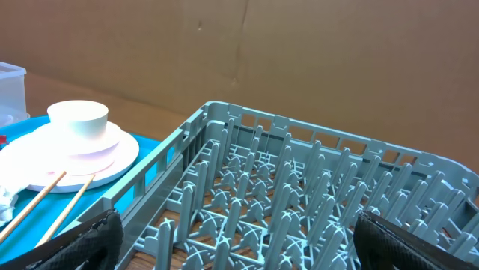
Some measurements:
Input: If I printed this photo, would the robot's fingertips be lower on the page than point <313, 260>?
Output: No
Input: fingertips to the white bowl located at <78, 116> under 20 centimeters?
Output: No
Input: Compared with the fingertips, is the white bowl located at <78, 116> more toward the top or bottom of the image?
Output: Top
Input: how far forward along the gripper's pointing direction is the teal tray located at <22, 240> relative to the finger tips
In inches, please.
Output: Roughly 4.6 inches
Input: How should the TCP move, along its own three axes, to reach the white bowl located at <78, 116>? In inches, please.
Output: 8.9 inches to the left, 1.9 inches down and 9.7 inches forward
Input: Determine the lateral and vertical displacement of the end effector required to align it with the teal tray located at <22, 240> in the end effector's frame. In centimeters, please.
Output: 23.3 centimeters to the left and 14.2 centimeters down
